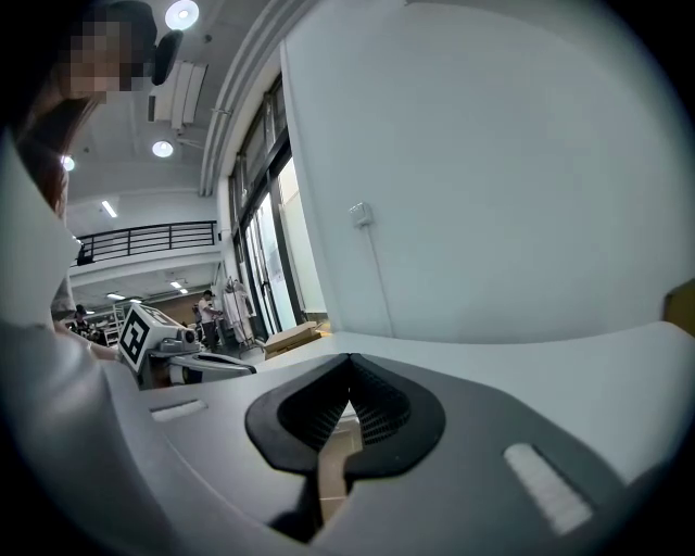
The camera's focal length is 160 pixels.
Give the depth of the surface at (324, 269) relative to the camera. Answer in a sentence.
The picture puts the surface at (324, 269) at a depth of 84.9 cm.
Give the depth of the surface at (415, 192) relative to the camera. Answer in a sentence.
The picture puts the surface at (415, 192) at a depth of 50.0 cm.
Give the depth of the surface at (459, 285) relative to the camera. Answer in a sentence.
The picture puts the surface at (459, 285) at a depth of 44.8 cm.
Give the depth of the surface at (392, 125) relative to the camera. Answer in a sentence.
The picture puts the surface at (392, 125) at a depth of 48.9 cm.
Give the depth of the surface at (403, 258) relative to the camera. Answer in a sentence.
The picture puts the surface at (403, 258) at a depth of 57.1 cm.
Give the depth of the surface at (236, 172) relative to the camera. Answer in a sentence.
The picture puts the surface at (236, 172) at a depth of 322.8 cm.
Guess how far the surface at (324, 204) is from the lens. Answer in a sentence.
The scene depth at the surface at (324, 204) is 80.1 cm.
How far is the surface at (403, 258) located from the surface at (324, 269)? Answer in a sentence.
The distance separating the surface at (403, 258) and the surface at (324, 269) is roughly 42.9 cm.
